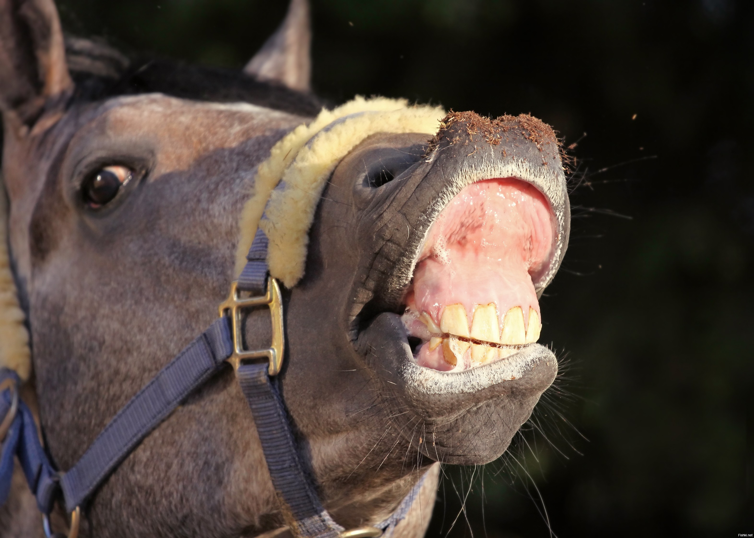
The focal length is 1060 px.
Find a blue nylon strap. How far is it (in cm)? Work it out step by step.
Location: (146, 412)
Edge pixels: (51, 496), (229, 328)
Size in the image = √((229 - 51)² + (496 - 328)²) = 245 px
Real size ≈ 18.5 cm
Depth = focal length · real size / size in the image = 1060 · 18.5 / 245 = 80.0 cm
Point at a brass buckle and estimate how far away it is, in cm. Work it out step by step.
Location: (276, 320)
Edge pixels: (237, 281), (271, 375)
Size in the image = √((271 - 237)² + (375 - 281)²) = 100 px
Real size ≈ 6.9 cm
Depth = focal length · real size / size in the image = 1060 · 6.9 / 100 = 73.1 cm
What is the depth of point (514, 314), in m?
0.640
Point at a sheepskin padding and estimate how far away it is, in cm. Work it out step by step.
Location: (311, 172)
Edge pixels: (236, 273), (388, 99)
Size in the image = √((388 - 236)² + (273 - 99)²) = 231 px
Real size ≈ 16.0 cm
Depth = focal length · real size / size in the image = 1060 · 16.0 / 231 = 73.4 cm
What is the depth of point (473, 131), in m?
0.644
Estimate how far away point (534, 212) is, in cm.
66.4
